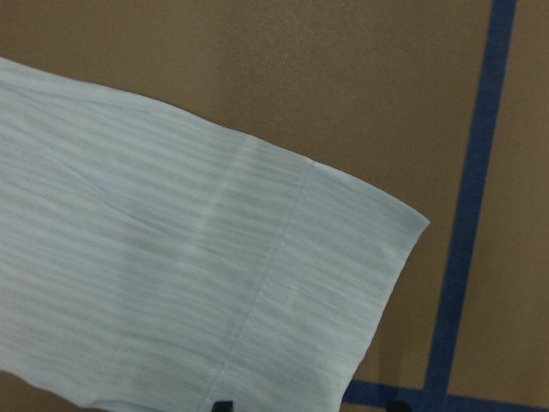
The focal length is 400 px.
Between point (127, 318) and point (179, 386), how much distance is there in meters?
0.035

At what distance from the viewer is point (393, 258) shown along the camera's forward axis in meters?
0.165

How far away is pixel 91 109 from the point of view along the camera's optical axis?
0.159 metres

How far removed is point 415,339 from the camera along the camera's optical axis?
0.536 ft

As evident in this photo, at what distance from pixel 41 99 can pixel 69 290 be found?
0.252 ft

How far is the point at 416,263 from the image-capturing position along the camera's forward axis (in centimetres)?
16.3

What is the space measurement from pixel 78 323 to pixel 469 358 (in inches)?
6.33

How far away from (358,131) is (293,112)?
2.8cm

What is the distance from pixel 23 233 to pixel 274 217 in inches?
3.92

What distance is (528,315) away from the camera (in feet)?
0.548

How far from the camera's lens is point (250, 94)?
16.0 cm

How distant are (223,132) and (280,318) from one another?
80 mm

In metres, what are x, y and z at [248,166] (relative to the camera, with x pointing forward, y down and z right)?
(0.162, -0.016, -0.011)

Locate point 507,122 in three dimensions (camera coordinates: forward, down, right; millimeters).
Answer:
(164, -34, 96)

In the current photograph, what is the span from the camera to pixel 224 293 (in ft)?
0.531

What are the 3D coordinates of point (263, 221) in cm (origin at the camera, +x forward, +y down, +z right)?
(16.3, 0.7, -0.5)

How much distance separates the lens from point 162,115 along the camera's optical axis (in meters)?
0.160

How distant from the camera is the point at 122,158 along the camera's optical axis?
6.29 inches
